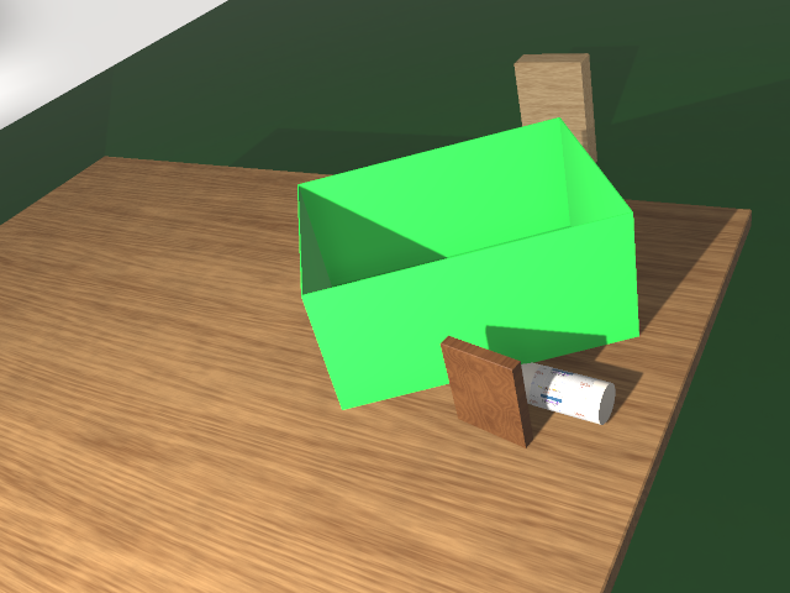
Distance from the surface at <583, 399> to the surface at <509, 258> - 6.8 inches
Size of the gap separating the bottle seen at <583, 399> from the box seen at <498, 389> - 1.2 inches
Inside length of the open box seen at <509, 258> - 14.7 inches
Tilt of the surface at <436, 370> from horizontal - 90 degrees
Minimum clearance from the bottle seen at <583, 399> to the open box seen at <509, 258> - 0.7 inches
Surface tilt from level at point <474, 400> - 90 degrees
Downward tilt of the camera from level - 35 degrees
